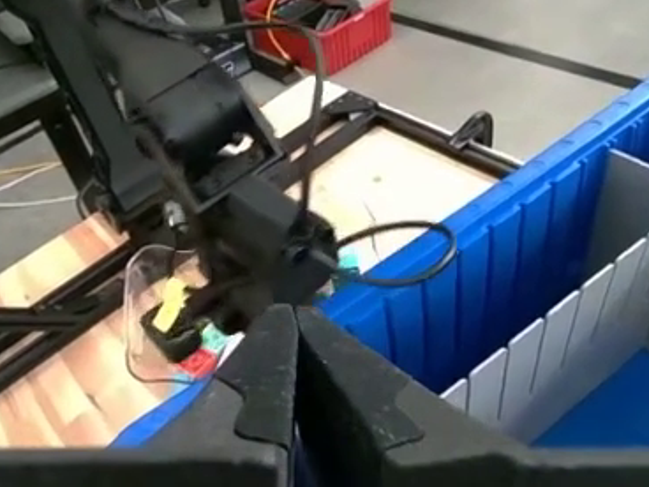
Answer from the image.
[request] Is the point at 64,223 at a shallower depth than the point at 371,254? Reply YES or NO.
[reply] NO
[request] Say how much deeper the point at 161,373 sits than the point at 556,284. [cm] Reply in plain English.
[reply] Roughly 8 centimeters farther from the camera.
[request] Tell me how far into the scene the point at 111,172 sits, measured from the camera. [cm] Reply in plain English.
[reply] Depth: 58 centimeters.
[request] How do the point at 591,427 and the point at 62,104 compare, which is closer to the camera? Reply in plain English.
[reply] the point at 591,427
